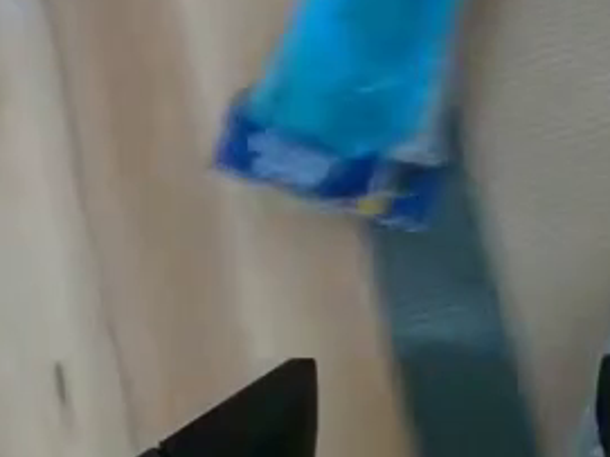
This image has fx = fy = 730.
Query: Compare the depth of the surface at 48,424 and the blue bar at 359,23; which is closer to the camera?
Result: blue bar at 359,23
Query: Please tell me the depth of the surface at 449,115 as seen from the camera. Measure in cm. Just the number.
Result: 14.6
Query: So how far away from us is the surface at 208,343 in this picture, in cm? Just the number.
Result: 16.4
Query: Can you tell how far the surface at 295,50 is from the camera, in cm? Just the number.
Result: 12.8
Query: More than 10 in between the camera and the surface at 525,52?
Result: No.
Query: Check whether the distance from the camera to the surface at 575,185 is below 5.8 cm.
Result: No.
